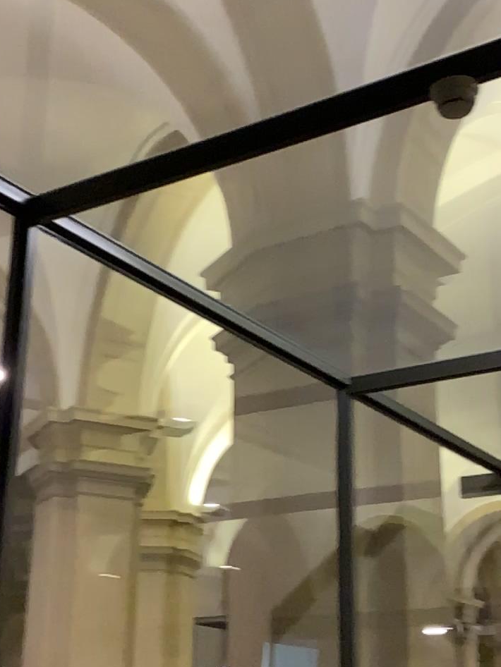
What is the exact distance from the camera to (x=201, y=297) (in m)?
4.07

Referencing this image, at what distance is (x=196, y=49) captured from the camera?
2.70 meters

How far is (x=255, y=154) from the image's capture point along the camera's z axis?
2998mm

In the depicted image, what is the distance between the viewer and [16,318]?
325 cm

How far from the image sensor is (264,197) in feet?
11.1

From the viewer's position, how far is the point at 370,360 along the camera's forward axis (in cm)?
468

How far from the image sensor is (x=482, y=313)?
4.21 meters

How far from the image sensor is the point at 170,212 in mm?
3654

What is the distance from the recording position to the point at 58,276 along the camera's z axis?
351 centimetres
